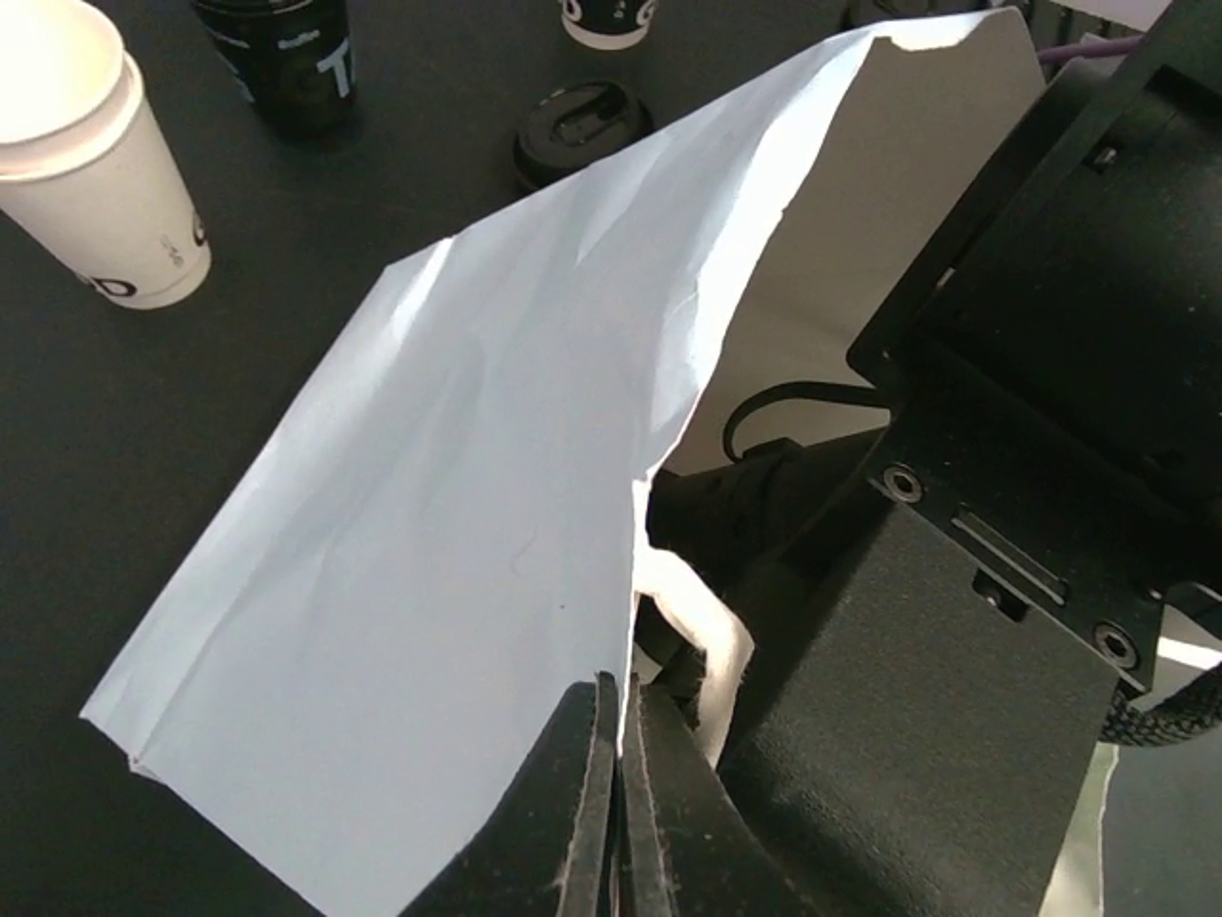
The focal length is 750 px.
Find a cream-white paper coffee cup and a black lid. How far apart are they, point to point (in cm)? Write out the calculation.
Cream-white paper coffee cup: pixel (90, 182), depth ≈ 31.4 cm
Black lid: pixel (587, 123), depth ≈ 42.3 cm
Gap in the image plane ≈ 22.0 cm
Depth gap = 42.3 − 31.4 = 10.9 cm
Straight-line distance = √(gap in the image plane² + depth gap²) = √(22.0² + 10.9²) = 24.6 cm
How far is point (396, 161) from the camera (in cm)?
45.7
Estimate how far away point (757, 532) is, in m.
0.174
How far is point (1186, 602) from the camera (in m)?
0.120
